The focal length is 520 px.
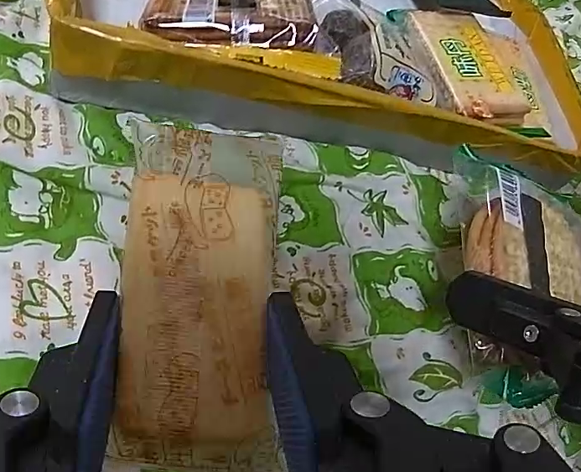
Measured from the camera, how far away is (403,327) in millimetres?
199

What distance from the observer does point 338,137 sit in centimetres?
21.7

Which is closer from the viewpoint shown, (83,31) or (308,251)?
(83,31)

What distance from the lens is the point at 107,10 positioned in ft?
0.697

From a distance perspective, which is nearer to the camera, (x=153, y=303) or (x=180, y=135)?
(x=153, y=303)

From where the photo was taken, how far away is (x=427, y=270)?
21.7 centimetres

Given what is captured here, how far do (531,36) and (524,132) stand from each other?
0.395ft

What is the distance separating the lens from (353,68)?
0.716 feet

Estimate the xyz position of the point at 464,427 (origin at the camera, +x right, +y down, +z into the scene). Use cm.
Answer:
(7.2, 7.8, 19.0)

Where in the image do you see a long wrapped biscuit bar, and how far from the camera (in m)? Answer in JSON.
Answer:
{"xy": [195, 289], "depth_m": 0.115}

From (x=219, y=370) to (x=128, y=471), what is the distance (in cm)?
6.6

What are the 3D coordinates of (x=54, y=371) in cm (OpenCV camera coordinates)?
(-4.3, 2.7, 8.7)

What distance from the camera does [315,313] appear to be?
189 millimetres

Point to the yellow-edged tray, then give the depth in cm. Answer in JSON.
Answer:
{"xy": [116, 75], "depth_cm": 17.2}

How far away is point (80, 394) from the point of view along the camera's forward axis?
81 millimetres

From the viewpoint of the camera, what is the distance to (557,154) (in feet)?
0.802

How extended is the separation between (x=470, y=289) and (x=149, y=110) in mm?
140

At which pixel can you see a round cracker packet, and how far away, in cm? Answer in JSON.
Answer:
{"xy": [522, 243], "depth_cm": 18.0}

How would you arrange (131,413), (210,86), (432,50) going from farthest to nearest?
(432,50) > (210,86) > (131,413)

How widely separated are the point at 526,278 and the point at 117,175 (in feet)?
0.508
